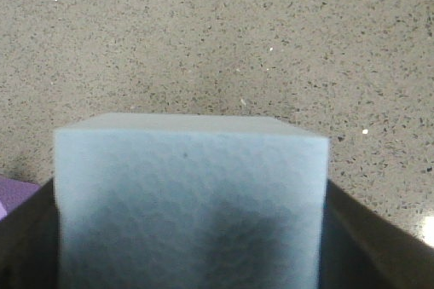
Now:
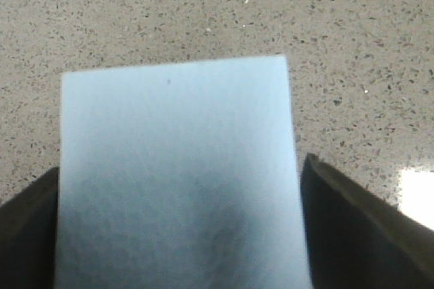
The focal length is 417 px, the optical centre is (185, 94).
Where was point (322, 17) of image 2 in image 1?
[333, 67]
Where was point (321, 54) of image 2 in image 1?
[330, 98]
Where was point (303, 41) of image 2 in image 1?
[315, 85]
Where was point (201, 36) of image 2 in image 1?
[231, 74]
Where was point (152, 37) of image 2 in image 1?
[190, 72]
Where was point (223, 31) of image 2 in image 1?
[250, 72]
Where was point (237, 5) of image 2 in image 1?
[263, 52]
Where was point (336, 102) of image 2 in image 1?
[340, 139]
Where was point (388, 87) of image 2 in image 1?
[384, 129]
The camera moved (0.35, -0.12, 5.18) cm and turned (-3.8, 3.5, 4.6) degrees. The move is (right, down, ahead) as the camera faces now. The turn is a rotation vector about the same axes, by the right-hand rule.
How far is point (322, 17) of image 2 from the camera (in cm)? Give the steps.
In image 1: (333, 67)
Lens distortion: small
Without the rotation = (333, 67) rotated by (3.8, -3.5, -4.6) degrees = (302, 29)
Disparity in x = 302 - 322 = -20 px
Pixels from centre = 302 - 185 = 117 px
Depth = (focal length · move right - pixels from centre · move ahead) / disparity = (417 · 0.35 - 117 · 5.18) / (-20) = (145.95 - 606.06) / (-20) = -460.11 / (-20) = 23.0 cm
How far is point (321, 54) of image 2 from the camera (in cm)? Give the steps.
In image 1: (330, 98)
Lens distortion: small
Without the rotation = (330, 98) rotated by (3.8, -3.5, -4.6) degrees = (301, 60)
Disparity in x = 301 - 321 = -20 px
Pixels from centre = 301 - 185 = 116 px
Depth = (focal length · move right - pixels from centre · move ahead) / disparity = (417 · 0.35 - 116 · 5.18) / (-20) = (145.95 - 600.88) / (-20) = -454.93 / (-20) = 22.7 cm
